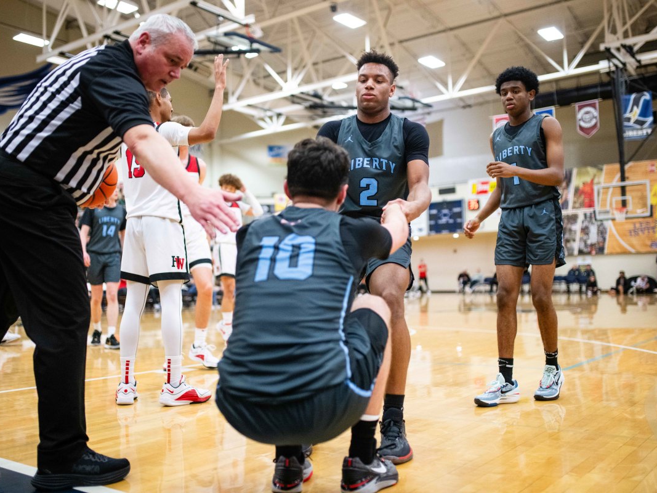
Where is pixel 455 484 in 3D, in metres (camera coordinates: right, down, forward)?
(0.47, 0.87, 2.13)

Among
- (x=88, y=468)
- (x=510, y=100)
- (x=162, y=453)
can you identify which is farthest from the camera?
(x=510, y=100)

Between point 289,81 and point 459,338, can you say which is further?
point 289,81

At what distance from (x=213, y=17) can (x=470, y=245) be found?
13.6 meters

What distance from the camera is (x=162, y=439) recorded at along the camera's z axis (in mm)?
2828

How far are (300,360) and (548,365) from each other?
267 centimetres

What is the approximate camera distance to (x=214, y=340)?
7.33m

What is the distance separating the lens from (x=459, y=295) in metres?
22.4

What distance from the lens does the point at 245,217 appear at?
23.2 metres

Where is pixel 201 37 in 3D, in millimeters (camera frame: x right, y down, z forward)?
(-3074, -5039, 13864)

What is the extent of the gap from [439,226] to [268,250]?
22471mm

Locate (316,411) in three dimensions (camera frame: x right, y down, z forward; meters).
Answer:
(-0.03, 0.48, 1.67)

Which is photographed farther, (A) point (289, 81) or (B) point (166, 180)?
(A) point (289, 81)

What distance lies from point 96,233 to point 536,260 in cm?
539

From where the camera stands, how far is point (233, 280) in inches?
281

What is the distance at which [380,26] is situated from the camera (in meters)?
15.1

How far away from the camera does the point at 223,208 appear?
67.7 inches

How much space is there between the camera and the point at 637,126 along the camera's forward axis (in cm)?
1594

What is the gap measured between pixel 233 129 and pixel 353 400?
24578 millimetres

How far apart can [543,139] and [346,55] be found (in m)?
13.1

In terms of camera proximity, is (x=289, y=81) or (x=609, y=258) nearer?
(x=289, y=81)

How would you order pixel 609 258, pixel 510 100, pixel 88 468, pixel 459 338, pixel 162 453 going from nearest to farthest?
pixel 88 468
pixel 162 453
pixel 510 100
pixel 459 338
pixel 609 258

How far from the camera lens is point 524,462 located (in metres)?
2.36
